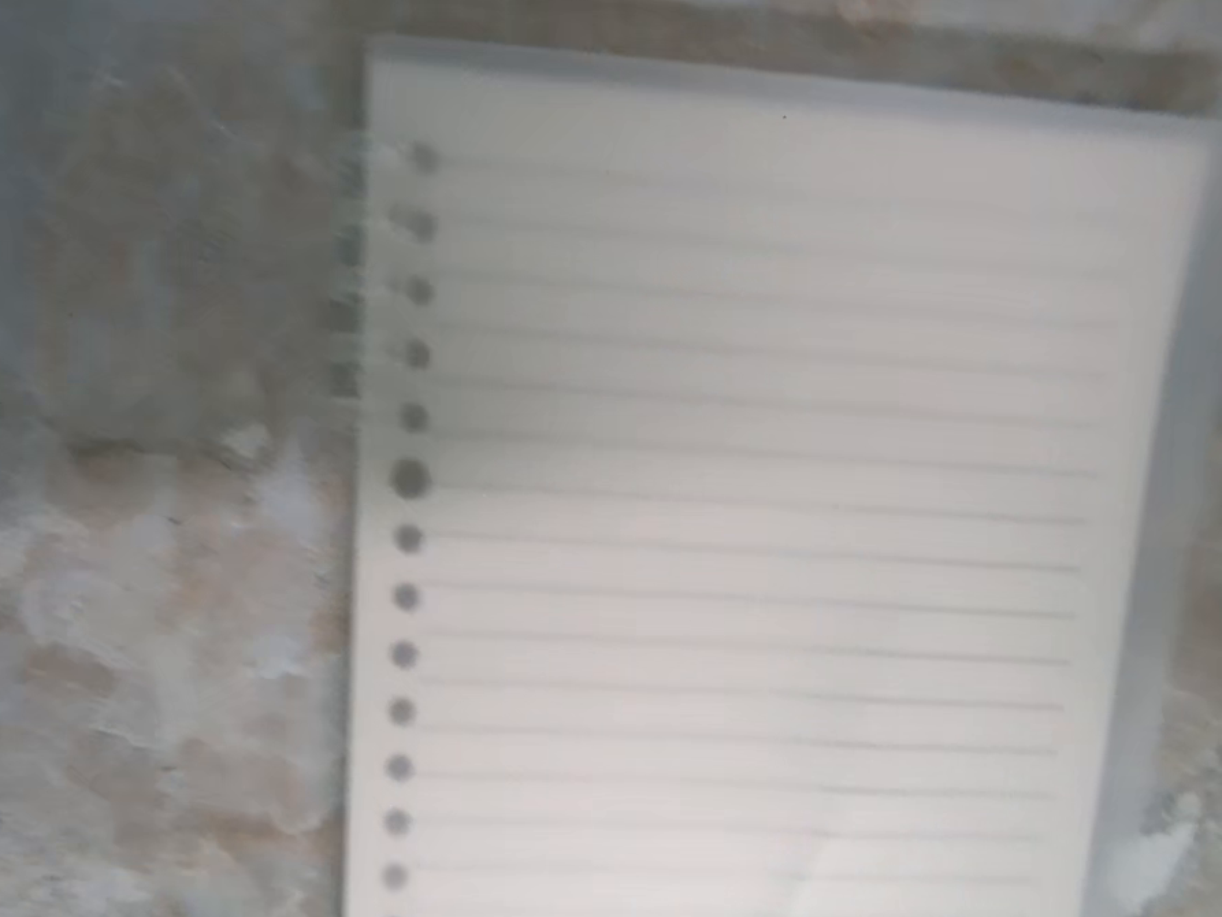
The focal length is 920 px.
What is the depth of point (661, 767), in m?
0.18
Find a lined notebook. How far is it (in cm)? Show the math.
Pixel: (745, 683)
Edges: (350, 689), (1157, 715)
Span in the image = √((1157 - 350)² + (715 - 689)²) = 807 px
Actual span ≈ 15.6 cm
Depth = focal length × actual span / span in the image = 920 × 15.6 / 807 = 17.8 cm
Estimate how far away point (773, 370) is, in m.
0.17
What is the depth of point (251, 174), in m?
0.16
